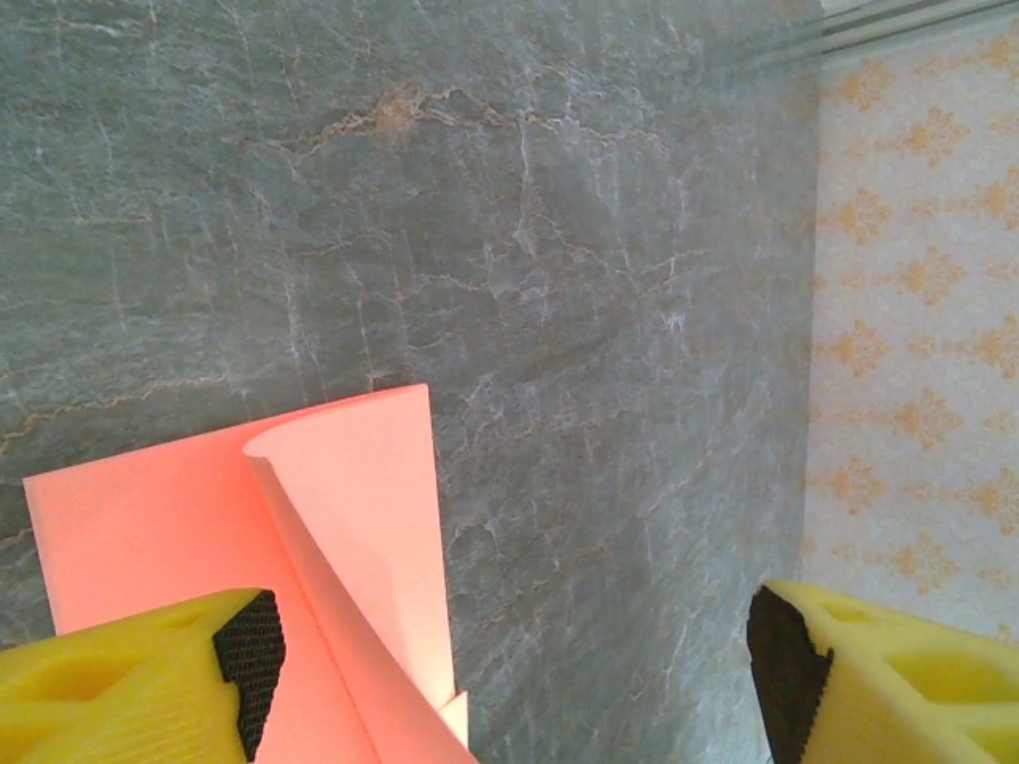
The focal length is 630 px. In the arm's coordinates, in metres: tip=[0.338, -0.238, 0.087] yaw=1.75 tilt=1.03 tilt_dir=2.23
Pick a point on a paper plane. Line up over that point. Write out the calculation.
Paper plane: pixel (207, 526)
Where the gripper would land: (238, 541)
Error right in the picture ~ -0.006 m
Error up in the picture ~ 0.004 m
Picture right, in the arm's axes = (cos(yaw), sin(yaw)) = (cos(1.75), sin(1.75)) = (-0.178, 0.984)
Picture up, in the arm's axes = (-sin(yaw), cos(yaw)) = (-0.984, -0.178)
Move = error right * picture right + error up * picture up = -0.006 * (-0.178, 0.984) + 0.004 * (-0.984, -0.178) = (-0.003, -0.007) m
Goal = tip + move = (0.338, -0.238) + (-0.003, -0.007) = (0.335, -0.245) m
Distance to move = sqrt((-0.003)**2 + (-0.007)**2) = 0.008 m
Already lined up (within 0.02 m)? 0.008 < 0.02, so yes
